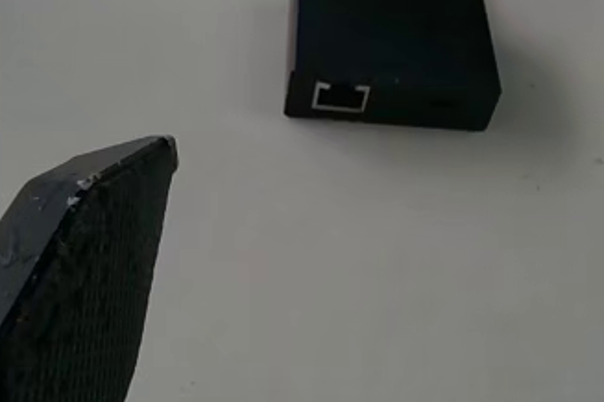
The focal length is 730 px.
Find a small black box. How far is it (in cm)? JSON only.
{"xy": [390, 47], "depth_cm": 20.6}
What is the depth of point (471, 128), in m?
0.213
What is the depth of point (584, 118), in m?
0.223
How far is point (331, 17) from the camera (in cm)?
21.0
